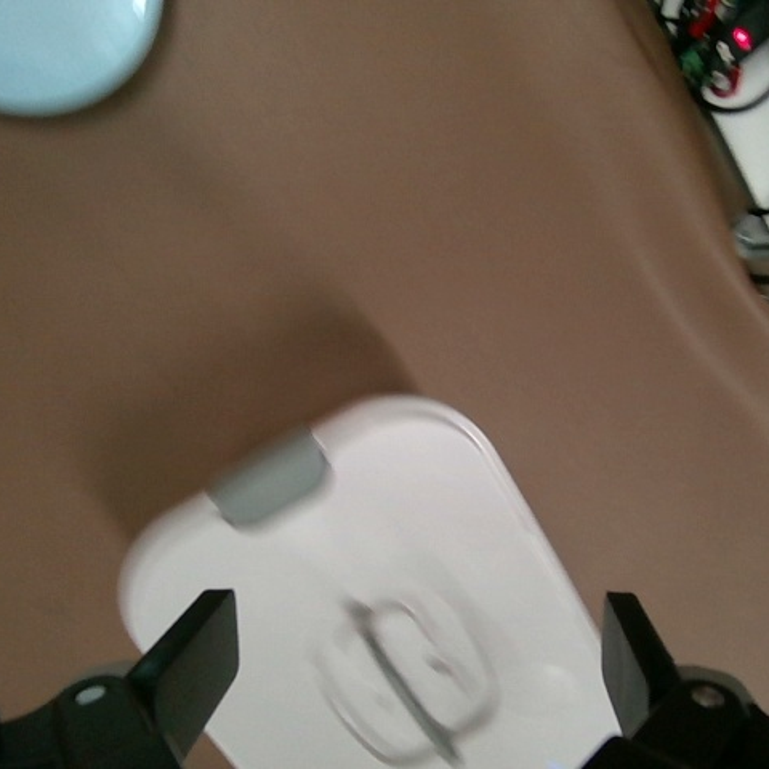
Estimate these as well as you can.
the lid at (406,513) fingertip range: 8.2 in
